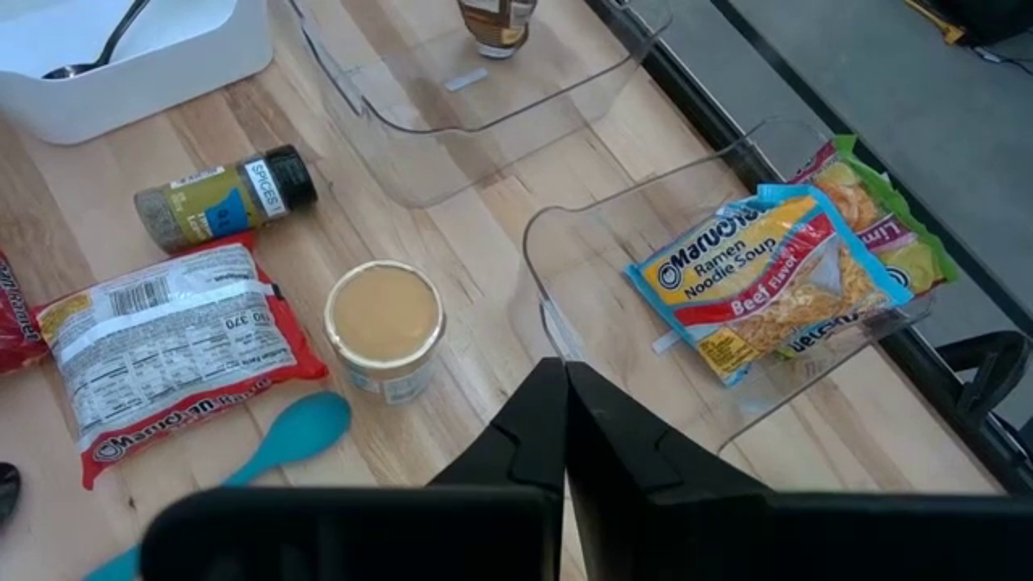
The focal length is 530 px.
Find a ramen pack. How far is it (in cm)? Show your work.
Position in the image: (769, 271)
Edges: (681, 338), (851, 230)
Apparent span = √((851 - 681)² + (338 - 230)²) = 201 px
Actual span ≈ 13.3 cm
Distance = focal length × actual span / apparent span = 530 × 13.3 / 201 = 35.1 cm
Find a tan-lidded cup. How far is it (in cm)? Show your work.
Position in the image: (396, 378)
Edges: (341, 355), (441, 303)
Apparent span = √((441 - 341)² + (355 - 303)²) = 113 px
Actual span ≈ 5.5 cm
Distance = focal length × actual span / apparent span = 530 × 5.5 / 113 = 25.8 cm
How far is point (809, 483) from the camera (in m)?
0.395
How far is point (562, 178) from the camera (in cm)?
45.3
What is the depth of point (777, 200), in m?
0.353
